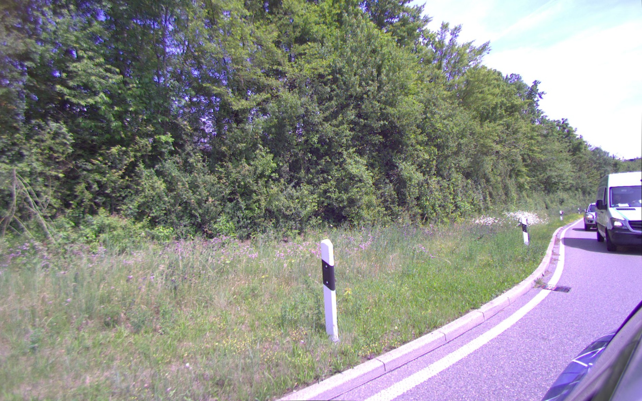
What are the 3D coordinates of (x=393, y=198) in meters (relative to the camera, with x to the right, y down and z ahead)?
(3.72, 0.11, 16.10)

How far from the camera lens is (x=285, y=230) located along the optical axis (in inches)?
477

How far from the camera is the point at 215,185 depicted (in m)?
10.9

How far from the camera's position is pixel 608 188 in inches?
465

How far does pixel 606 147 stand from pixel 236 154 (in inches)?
3643

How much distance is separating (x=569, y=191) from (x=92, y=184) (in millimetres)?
69583

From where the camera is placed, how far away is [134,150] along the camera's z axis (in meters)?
10.7

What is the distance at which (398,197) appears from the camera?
17165mm

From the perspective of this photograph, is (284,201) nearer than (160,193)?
No

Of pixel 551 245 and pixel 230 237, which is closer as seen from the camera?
pixel 230 237

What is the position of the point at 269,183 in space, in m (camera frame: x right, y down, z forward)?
(-1.73, -0.48, 12.16)

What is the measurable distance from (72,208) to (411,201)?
13.7 metres

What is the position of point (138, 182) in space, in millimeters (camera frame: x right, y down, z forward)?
(-5361, -411, 10001)

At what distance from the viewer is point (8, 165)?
7965 millimetres

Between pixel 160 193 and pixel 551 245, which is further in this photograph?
pixel 551 245

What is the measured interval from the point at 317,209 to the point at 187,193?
517 centimetres

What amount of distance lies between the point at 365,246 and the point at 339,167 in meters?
7.47

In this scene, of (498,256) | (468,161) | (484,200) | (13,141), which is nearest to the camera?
(498,256)

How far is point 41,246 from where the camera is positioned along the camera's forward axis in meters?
8.26

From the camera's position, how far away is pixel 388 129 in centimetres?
1630

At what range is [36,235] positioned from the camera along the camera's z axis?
8441 millimetres

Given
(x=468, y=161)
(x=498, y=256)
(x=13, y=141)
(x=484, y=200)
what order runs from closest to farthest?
(x=498, y=256) → (x=13, y=141) → (x=468, y=161) → (x=484, y=200)

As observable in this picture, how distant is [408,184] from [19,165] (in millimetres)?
13760
